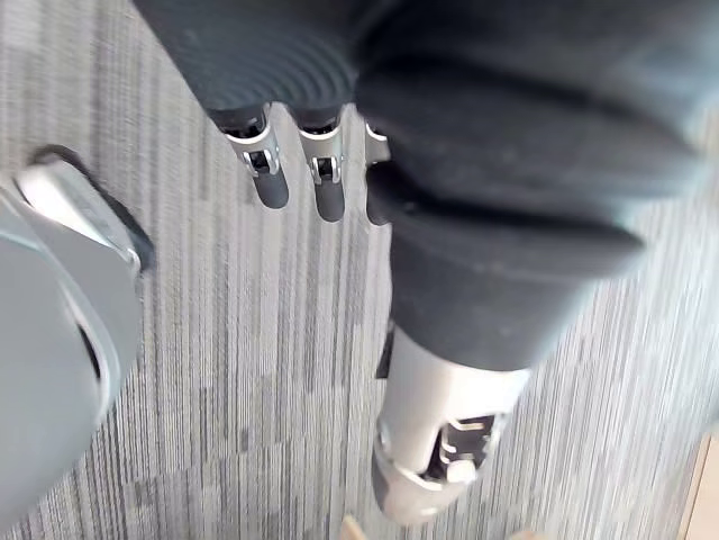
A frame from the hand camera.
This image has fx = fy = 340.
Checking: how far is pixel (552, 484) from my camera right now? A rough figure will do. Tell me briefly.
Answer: 1346 mm from the camera.
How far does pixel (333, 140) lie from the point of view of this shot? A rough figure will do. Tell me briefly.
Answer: Looks like 135 mm.
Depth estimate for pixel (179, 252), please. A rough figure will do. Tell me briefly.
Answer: That's 538 mm.
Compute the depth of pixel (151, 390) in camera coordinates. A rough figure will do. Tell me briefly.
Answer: 550 mm.
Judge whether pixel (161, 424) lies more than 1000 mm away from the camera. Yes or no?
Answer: no
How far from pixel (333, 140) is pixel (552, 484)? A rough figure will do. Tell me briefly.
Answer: Straight line: 1657 mm.
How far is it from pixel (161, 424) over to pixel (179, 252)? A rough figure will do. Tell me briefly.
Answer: approx 287 mm
